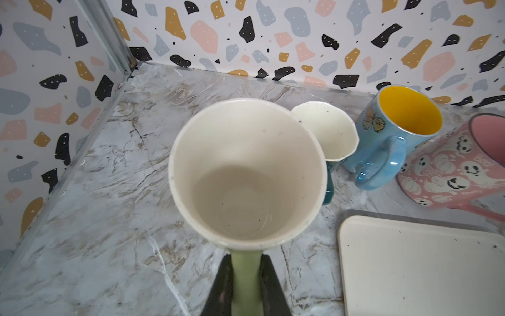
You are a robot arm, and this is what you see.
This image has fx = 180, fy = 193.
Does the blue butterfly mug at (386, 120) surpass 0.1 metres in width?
no
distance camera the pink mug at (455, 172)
0.228 metres
